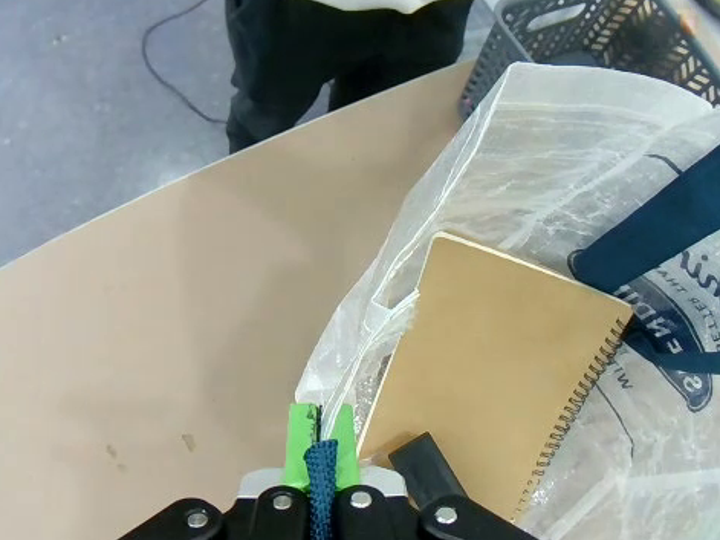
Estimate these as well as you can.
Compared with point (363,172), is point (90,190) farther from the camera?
Yes.

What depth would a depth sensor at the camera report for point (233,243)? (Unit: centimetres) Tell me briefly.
About 42.8 cm from the camera.

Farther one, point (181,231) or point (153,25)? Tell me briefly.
Point (153,25), by depth.

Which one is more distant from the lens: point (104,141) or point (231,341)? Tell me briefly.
Point (104,141), I'd say.

